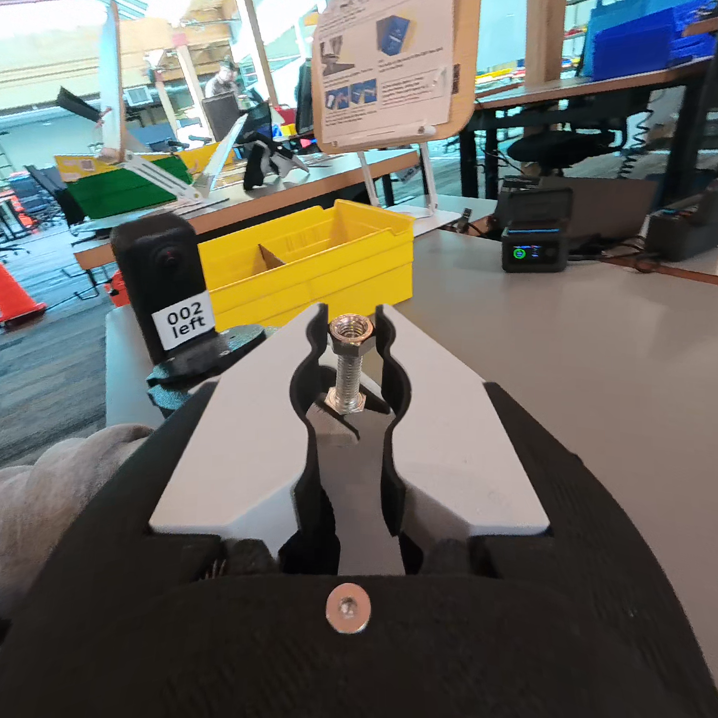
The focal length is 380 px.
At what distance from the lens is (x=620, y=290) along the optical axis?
418 millimetres

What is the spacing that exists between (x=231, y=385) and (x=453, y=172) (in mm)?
4632

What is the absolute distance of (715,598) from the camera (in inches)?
7.40

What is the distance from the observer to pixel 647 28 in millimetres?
1319

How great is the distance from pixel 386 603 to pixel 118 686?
1.27 inches

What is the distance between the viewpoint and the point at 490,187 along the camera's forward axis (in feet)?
8.027

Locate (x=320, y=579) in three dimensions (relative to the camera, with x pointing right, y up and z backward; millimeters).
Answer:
(-5, -30, -55)

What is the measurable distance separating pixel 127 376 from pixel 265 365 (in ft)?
1.504

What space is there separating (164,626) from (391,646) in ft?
0.094

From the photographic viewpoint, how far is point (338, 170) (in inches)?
33.84

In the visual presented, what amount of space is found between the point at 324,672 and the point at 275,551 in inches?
1.28

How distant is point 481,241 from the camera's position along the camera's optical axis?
60.9 centimetres

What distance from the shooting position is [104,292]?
3118 millimetres

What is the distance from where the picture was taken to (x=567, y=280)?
0.457m

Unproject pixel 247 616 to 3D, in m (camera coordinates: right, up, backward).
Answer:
(-0.014, -0.033, -0.051)

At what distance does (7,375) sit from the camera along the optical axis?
2154 millimetres

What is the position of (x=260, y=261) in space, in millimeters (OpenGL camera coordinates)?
(-148, 150, -570)

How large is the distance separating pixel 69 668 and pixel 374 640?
3.8 cm
